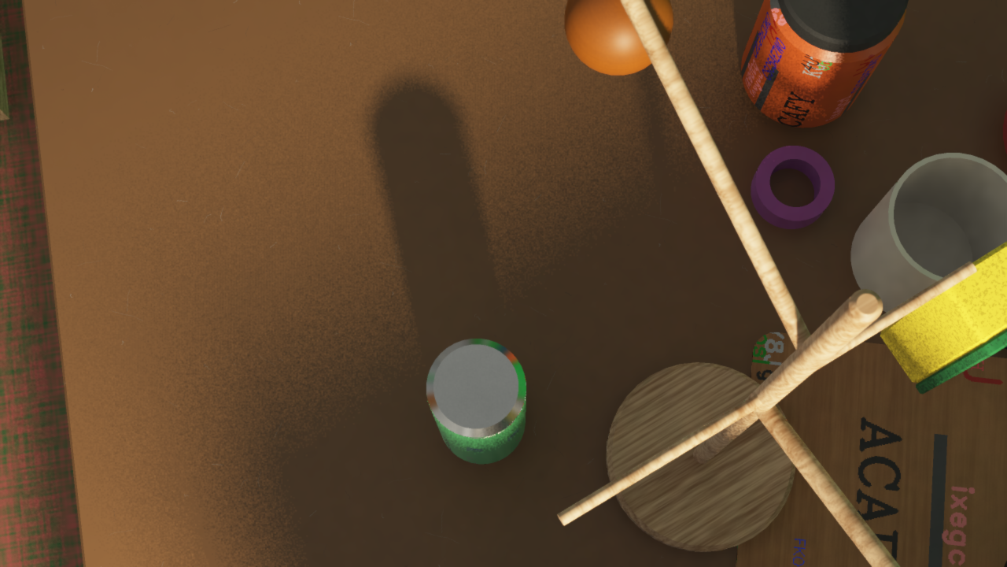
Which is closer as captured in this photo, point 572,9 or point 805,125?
point 572,9

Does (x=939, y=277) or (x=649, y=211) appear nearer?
(x=939, y=277)

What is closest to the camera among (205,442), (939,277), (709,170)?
(709,170)

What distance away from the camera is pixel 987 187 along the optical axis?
0.814 meters

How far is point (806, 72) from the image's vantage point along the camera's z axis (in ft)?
2.660

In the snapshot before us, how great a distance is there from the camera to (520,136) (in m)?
0.899

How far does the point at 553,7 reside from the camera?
36.24 inches

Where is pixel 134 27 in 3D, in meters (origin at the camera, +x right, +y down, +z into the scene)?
(-0.247, -0.171, 0.920)

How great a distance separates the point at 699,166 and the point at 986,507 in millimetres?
275

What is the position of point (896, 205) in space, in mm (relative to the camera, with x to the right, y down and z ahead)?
(251, -50, 881)

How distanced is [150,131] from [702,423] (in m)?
0.403

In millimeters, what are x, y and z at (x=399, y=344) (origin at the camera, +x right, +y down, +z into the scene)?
(-66, 38, 867)

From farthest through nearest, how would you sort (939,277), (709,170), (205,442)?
(205,442) → (939,277) → (709,170)

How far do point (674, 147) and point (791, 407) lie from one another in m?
0.183

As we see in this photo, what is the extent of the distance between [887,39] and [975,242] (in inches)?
6.15

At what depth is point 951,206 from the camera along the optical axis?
2.842ft

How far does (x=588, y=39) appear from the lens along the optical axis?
507 mm

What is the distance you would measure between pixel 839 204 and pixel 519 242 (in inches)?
8.15

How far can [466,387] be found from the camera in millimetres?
725

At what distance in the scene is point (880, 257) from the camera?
2.675 ft

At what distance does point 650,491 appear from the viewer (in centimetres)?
82.7

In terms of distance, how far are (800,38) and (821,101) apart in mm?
71

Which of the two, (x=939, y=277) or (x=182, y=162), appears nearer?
(x=939, y=277)
